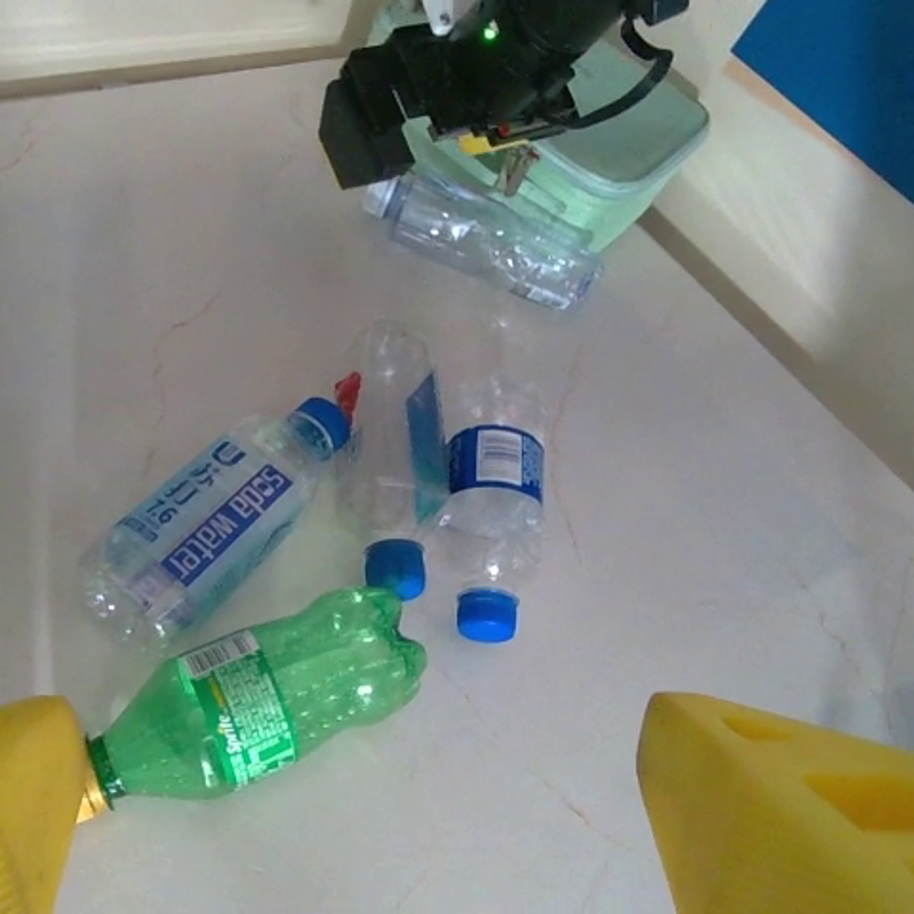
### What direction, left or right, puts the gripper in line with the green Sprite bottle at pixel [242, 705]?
left

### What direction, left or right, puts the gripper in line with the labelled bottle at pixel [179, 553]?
left

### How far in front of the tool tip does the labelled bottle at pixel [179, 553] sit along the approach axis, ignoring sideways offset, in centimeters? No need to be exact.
20 centimeters

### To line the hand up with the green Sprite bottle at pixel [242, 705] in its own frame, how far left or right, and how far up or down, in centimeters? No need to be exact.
4 centimeters to the left; 14 centimeters down

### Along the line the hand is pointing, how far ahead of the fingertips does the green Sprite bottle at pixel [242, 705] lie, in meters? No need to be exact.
0.15 meters

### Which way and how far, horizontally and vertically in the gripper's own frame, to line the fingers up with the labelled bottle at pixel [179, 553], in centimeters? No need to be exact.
8 centimeters to the left; 11 centimeters down

